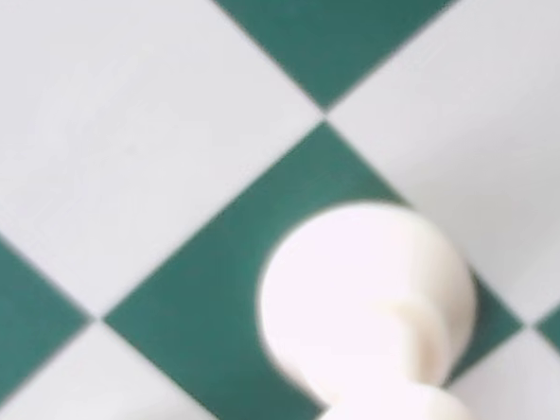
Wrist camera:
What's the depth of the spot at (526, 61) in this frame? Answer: approximately 4.9 in
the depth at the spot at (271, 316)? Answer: approximately 5.1 in
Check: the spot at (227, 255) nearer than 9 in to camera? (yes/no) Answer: yes
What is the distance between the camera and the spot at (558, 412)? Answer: approximately 5.6 in
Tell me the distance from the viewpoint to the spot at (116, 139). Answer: approximately 5.0 in
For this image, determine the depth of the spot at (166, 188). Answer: approximately 5.1 in
